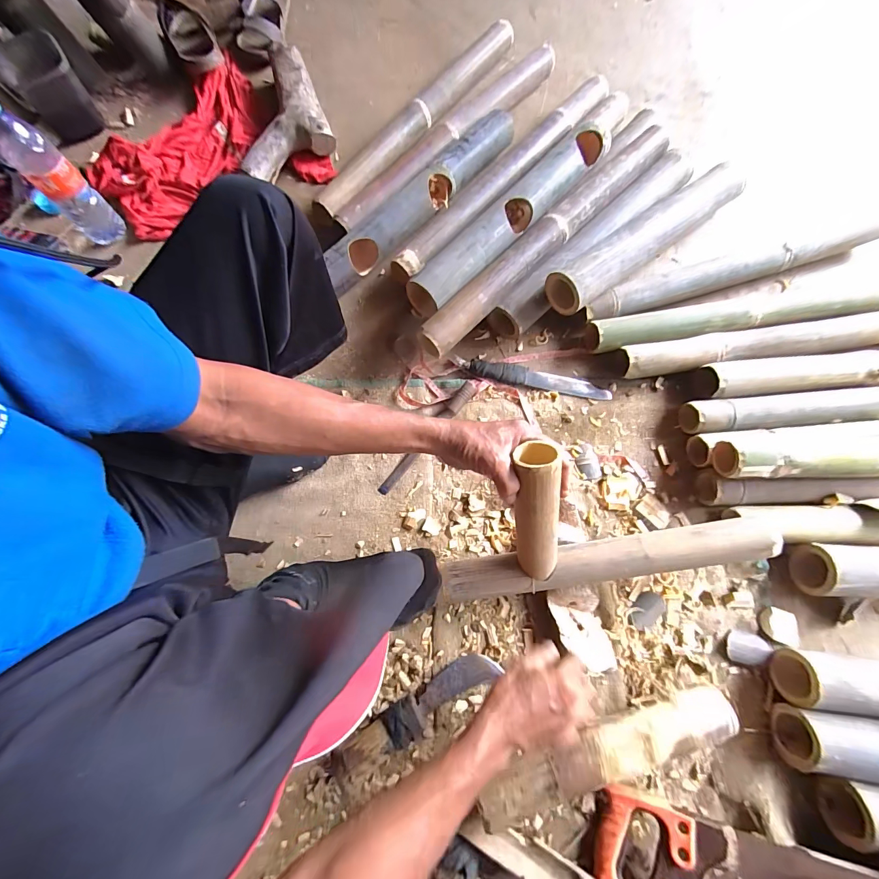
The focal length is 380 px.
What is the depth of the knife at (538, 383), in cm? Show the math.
Edge pixels: (466, 366), (610, 392)
Physical size across the view: about 26.4 cm
Size in the image = sqrt((610 - 466)^2 + (392 - 366)^2) = 146 px
Depth = focal length * physical size / size in the image = 380 * 26.4 / 146 = 68.7 cm
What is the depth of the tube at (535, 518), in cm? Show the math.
Edge pixels: (542, 438), (533, 579)
Physical size across the view: about 17.2 cm
Size in the image = sqrt((542 - 533)^2 + (579 - 438)^2) = 141 px
Depth = focal length * physical size / size in the image = 380 * 17.2 / 141 = 46.4 cm
